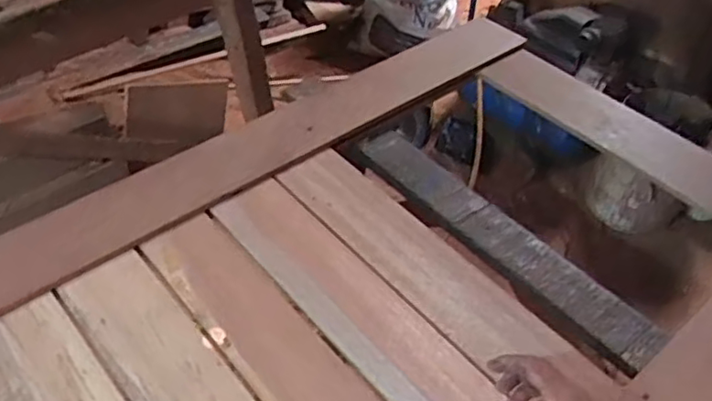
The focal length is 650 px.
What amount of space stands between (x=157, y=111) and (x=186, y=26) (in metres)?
0.436

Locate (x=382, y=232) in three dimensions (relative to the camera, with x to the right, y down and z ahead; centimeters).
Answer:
(3.8, 4.5, 91.7)

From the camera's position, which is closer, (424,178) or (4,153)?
(424,178)

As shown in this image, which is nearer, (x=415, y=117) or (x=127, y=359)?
(x=127, y=359)

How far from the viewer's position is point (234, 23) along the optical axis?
1.598 meters

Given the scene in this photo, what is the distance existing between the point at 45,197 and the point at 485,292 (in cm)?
109.6

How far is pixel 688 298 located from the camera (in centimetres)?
158.5

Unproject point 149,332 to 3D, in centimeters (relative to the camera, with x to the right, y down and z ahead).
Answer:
(-24.9, 16.0, 77.9)

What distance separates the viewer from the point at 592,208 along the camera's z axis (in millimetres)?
1858

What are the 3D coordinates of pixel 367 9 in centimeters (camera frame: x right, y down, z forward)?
(4.2, -69.9, 236.6)

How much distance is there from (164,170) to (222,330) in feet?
1.068

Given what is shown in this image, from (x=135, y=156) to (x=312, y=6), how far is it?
111.4 cm

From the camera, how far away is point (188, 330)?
78.5 cm

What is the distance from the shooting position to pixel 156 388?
73.0 centimetres

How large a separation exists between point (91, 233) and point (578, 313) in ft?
2.275

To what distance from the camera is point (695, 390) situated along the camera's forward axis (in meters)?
0.733

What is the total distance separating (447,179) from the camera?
1.019 metres

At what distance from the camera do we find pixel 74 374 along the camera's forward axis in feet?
2.442

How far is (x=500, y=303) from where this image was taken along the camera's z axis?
812mm

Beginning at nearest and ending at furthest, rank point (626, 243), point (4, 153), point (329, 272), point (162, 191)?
point (329, 272) < point (162, 191) < point (4, 153) < point (626, 243)

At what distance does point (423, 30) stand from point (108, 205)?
1.602 m

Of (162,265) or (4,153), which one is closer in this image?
(162,265)

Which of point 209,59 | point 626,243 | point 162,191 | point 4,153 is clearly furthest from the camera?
point 209,59
